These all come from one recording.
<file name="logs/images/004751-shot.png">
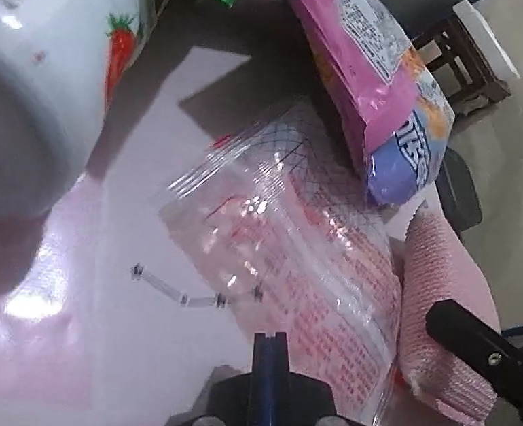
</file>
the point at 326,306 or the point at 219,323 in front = the point at 219,323
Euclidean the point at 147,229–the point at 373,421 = 139 millimetres
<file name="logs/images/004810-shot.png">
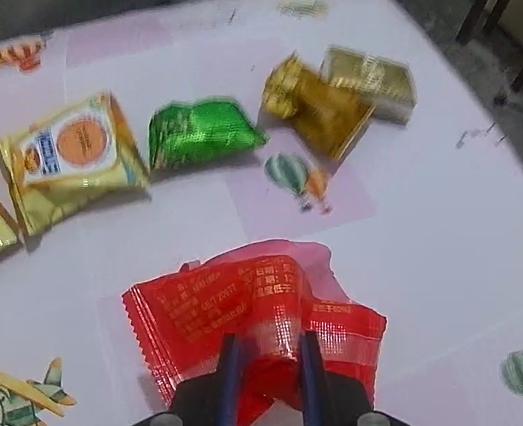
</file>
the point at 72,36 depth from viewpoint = 362 millimetres
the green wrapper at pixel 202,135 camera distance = 271 millimetres
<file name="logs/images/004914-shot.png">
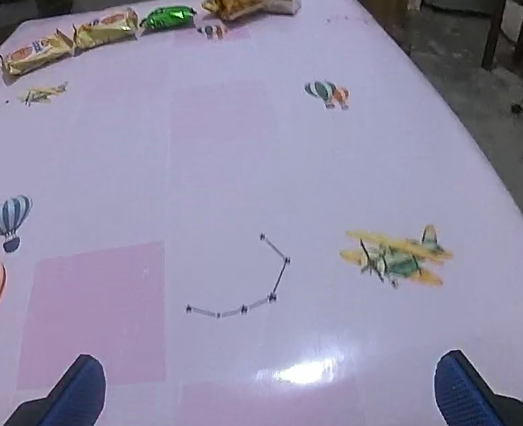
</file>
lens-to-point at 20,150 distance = 359 millimetres
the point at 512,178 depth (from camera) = 1008 millimetres
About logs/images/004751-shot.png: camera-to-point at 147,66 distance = 186 millimetres
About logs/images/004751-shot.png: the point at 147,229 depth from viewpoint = 155 millimetres
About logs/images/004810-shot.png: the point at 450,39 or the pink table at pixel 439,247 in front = the pink table at pixel 439,247
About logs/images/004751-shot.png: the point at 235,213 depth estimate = 181 millimetres
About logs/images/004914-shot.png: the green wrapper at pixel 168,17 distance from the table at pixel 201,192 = 342 millimetres
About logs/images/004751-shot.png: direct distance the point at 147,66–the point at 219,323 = 122 millimetres
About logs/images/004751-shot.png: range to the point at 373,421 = 182 millimetres
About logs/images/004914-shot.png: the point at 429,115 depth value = 363 millimetres
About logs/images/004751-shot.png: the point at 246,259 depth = 175 millimetres
